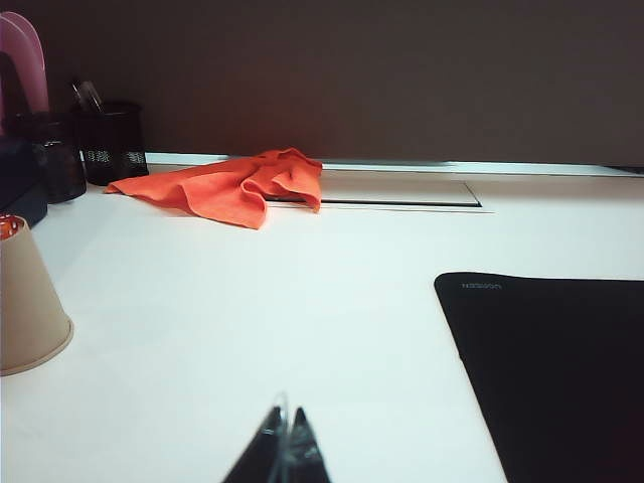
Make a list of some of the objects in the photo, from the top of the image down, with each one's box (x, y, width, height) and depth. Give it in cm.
1. pink plastic object: [0, 12, 48, 100]; 53.1 cm
2. black mesh pen holder: [74, 102, 75, 83]; 59.3 cm
3. black mesh pen holder: [4, 112, 83, 91]; 51.9 cm
4. black box: [0, 137, 47, 89]; 47.5 cm
5. orange cloth: [105, 148, 217, 81]; 57.7 cm
6. brown paper cup: [0, 222, 73, 153]; 31.7 cm
7. black mouse pad: [435, 273, 209, 210]; 33.2 cm

